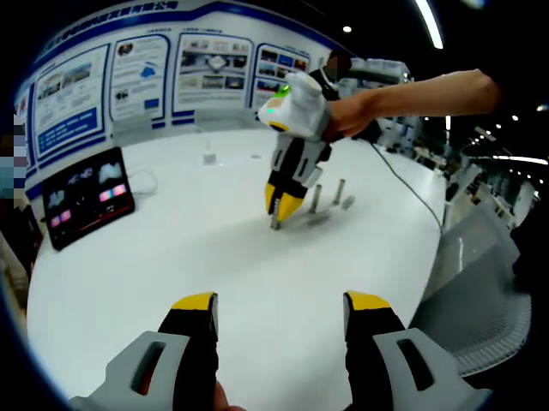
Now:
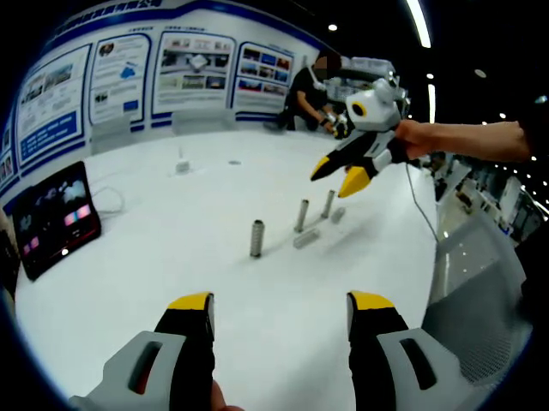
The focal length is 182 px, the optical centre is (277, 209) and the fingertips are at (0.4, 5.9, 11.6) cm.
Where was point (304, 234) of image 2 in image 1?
[316, 219]
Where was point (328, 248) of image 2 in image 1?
[338, 234]
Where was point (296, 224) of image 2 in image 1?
[310, 208]
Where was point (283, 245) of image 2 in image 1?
[297, 229]
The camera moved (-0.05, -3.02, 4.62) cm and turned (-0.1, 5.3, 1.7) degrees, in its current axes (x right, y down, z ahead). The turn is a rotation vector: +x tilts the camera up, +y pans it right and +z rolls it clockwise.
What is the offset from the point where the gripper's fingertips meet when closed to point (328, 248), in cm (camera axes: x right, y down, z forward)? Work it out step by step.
Same point in image 1: (338, 234)
Lens distortion: too large to triangulate
Estimated depth ≈ 27.9 cm
Right of the camera ≈ 8.2 cm
Down from the camera ≈ 6.2 cm
From the fingertips = (right, down, depth) − fingertips = (8.2, 6.2, 27.9) − (0.4, 5.9, 11.6) = (7.8, 0.3, 16.3) cm
Between the fingers? no
